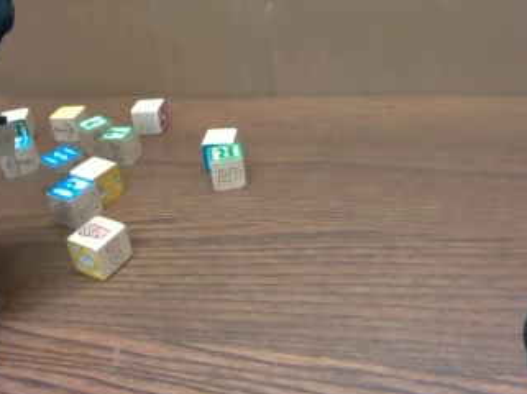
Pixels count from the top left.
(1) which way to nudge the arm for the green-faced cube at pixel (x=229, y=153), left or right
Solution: Left
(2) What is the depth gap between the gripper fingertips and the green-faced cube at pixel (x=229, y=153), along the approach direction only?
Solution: 13.6 inches
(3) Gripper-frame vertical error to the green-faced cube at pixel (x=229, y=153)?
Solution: Down by 5.9 inches
